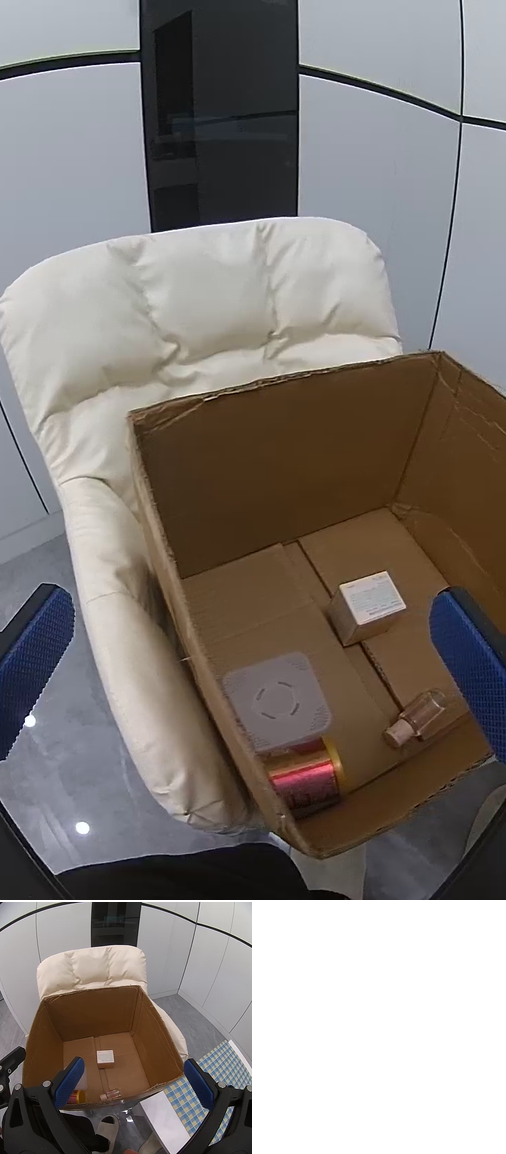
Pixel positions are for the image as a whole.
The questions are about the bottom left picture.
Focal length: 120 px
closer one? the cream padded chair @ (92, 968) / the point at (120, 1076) The point at (120, 1076)
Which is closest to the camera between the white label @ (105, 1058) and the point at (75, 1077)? The point at (75, 1077)
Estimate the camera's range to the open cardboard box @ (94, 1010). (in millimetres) 363 millimeters
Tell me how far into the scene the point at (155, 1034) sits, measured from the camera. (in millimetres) 298 millimeters
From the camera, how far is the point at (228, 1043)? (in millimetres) 417 millimeters
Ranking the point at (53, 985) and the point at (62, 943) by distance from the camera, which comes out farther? The point at (62, 943)
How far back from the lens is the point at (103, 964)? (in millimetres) 474 millimeters
